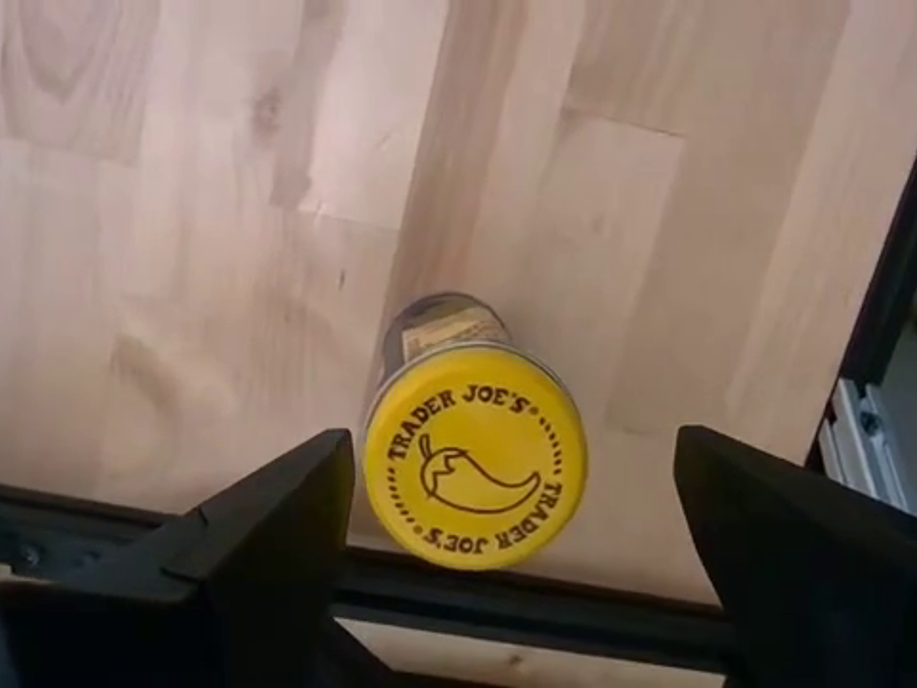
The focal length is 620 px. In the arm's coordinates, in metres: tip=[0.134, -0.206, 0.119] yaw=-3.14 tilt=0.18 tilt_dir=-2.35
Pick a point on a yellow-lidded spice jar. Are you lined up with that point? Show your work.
Yellow-lidded spice jar: pixel (470, 455)
Where the gripper would land: (485, 420)
Error right in the image ≈ -0.003 m
Error up in the image ≈ -0.008 m
Image right, in the arm's axes = (cos(yaw), sin(yaw)) = (cos(-3.14), sin(-3.14)) = (-1.000, -0.002)
Image up, in the arm's axes = (-sin(yaw), cos(yaw)) = (0.002, -1.000)
Move = error right × image right + error up × image up = -0.003 × (-1.000, -0.002) + (-0.008) × (0.002, -1.000) = (0.003, 0.008) m
Target = tip + move = (0.134, -0.206) + (0.003, 0.008) = (0.137, -0.198) m
Distance to move = √(0.003² + 0.008²) = 0.009 m
Lined up (within 0.02 m)? 0.009 < 0.02, so yes
